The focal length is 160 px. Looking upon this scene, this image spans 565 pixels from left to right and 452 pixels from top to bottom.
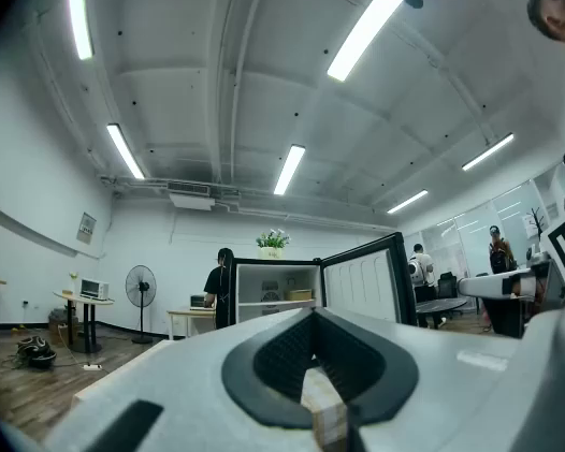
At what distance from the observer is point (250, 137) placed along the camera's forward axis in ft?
9.078

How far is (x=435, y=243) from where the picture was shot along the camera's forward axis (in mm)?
3528

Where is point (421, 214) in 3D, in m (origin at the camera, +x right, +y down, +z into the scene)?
(4.422, -0.421, 4.081)

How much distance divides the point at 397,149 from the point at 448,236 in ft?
9.788

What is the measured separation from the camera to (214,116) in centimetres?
205.2

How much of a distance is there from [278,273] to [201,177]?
3479mm

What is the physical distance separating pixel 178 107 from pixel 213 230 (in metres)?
2.553

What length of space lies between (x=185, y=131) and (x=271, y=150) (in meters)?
1.594

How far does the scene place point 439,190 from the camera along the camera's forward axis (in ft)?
11.249

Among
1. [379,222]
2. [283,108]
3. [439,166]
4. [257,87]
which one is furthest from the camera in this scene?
[379,222]

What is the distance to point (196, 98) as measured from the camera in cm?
190.4

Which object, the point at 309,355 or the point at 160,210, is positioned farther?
the point at 160,210

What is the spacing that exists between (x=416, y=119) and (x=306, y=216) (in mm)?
3091

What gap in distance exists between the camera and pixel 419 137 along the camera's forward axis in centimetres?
241.0

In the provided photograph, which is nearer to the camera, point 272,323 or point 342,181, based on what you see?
point 272,323

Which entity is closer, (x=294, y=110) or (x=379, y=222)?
(x=294, y=110)

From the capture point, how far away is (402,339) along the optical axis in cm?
5.3

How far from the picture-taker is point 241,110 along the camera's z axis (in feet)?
7.362

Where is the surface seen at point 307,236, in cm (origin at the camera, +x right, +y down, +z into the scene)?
(64.3, 27.6, 410.2)

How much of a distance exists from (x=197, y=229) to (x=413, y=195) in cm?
509.9

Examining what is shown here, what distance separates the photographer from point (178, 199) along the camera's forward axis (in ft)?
10.704

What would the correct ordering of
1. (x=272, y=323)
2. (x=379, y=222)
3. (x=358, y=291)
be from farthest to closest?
1. (x=379, y=222)
2. (x=358, y=291)
3. (x=272, y=323)

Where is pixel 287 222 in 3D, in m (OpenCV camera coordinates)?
(0.119, -0.083, 4.118)
